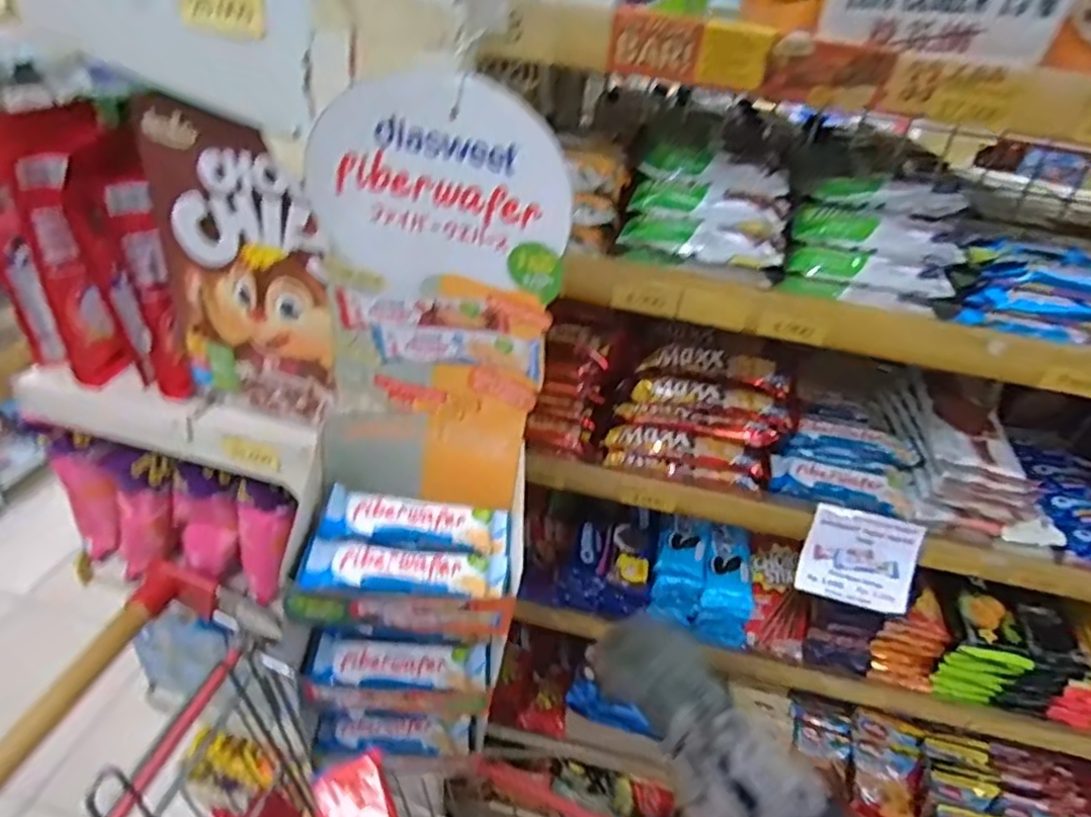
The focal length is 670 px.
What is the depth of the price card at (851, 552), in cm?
61.0
